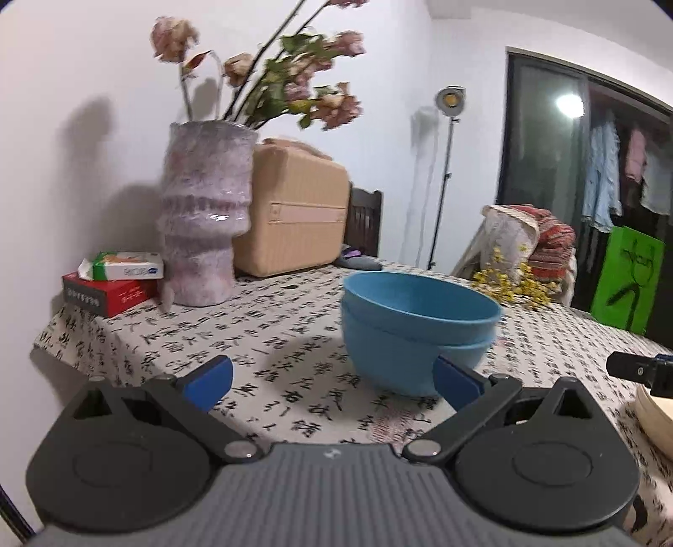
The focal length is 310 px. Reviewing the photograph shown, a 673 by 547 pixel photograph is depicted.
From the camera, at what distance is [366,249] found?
1.44 meters

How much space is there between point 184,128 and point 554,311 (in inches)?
35.66

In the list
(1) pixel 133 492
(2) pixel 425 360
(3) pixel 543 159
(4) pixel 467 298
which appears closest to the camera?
(1) pixel 133 492

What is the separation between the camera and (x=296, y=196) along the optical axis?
1.887 ft

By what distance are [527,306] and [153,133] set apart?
0.89m

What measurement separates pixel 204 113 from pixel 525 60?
254.9cm

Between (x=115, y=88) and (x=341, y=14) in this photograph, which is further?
(x=341, y=14)

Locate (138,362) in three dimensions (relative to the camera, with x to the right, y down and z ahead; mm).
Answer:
(-201, 84, 270)

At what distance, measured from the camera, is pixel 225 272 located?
0.43m

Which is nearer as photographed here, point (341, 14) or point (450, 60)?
point (341, 14)

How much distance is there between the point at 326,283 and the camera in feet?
2.05

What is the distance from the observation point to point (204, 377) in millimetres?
111

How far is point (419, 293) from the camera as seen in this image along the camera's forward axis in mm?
360

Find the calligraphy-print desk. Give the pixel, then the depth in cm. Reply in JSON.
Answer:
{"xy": [261, 320], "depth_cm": 40.5}

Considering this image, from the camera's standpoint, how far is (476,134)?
1.91 metres

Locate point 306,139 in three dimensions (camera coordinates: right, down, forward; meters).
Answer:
(-0.083, -0.418, 0.875)

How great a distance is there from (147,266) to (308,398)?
28.0 cm

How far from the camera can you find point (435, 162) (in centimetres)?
195.9
